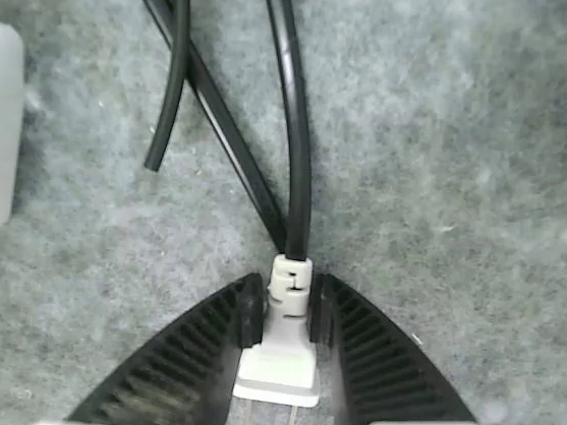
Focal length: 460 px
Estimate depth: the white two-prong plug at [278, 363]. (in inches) 5.0
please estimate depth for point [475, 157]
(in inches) 4.4
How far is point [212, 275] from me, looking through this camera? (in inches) 5.2
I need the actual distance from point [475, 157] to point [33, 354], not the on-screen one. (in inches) 5.3
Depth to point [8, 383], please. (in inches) 5.5
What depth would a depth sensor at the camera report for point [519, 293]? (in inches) 4.8
